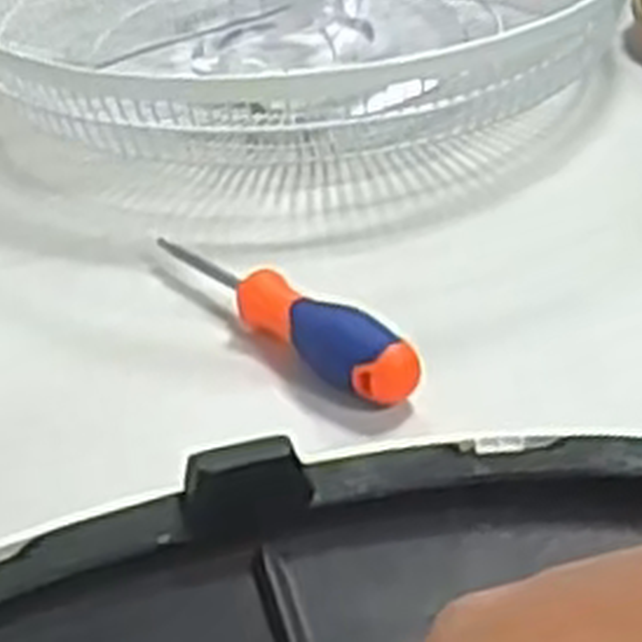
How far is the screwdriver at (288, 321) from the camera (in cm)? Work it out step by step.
Edge pixels: (158, 238), (411, 396)
True span parallel to the image plane ≈ 14.2 cm
Span in pixels = √((411 − 158)² + (396 − 238)²) = 298 px
Focal length ≈ 1340 px
Depth = focal length × true span / span in pixels = 1340 × 14.2 / 298 = 63.9 cm
